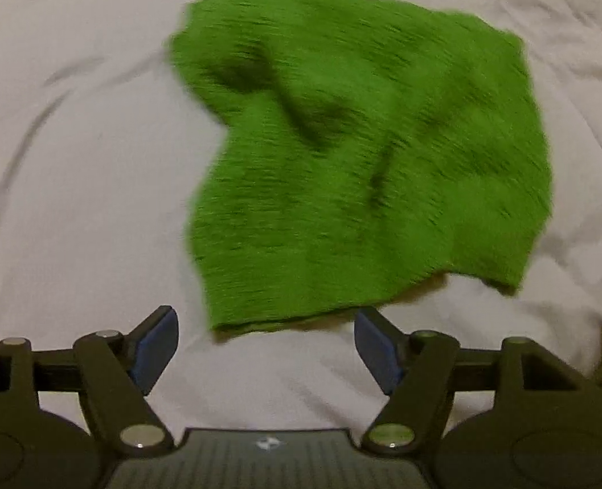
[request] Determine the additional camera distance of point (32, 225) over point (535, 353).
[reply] around 25.0 cm
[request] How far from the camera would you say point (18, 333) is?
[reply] around 30.3 cm
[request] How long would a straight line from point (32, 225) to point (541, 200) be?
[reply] around 45.5 cm
